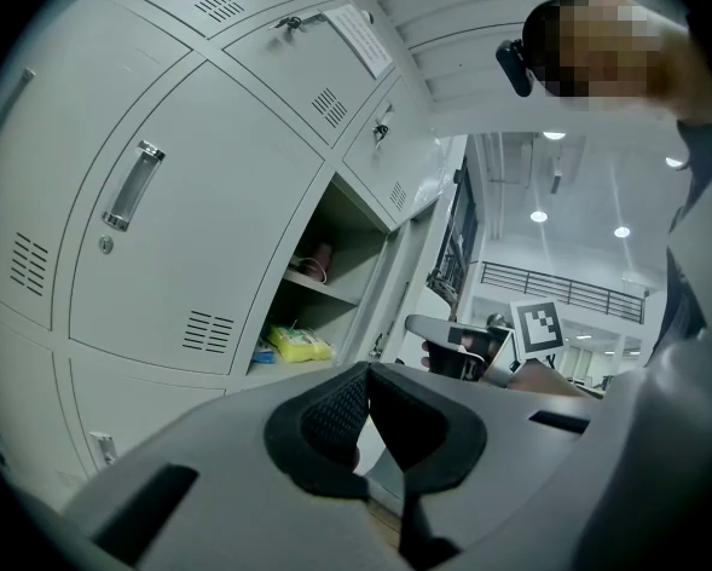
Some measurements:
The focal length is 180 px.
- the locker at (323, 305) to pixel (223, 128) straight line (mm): 551
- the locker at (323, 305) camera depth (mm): 638
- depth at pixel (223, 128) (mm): 168
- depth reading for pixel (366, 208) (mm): 418
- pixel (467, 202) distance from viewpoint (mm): 3739
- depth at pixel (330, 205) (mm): 466
